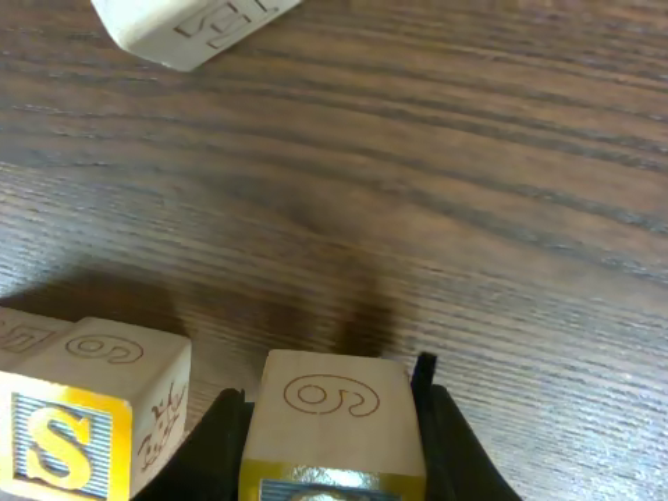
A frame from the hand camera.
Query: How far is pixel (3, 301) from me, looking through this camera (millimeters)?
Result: 120 millimeters
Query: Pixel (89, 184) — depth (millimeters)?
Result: 110 millimeters
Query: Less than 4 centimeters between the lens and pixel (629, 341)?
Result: No
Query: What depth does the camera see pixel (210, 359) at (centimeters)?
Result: 11.8 centimeters
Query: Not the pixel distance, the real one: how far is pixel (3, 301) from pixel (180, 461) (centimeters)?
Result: 9.4 centimeters
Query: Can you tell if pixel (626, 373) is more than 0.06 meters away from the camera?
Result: Yes
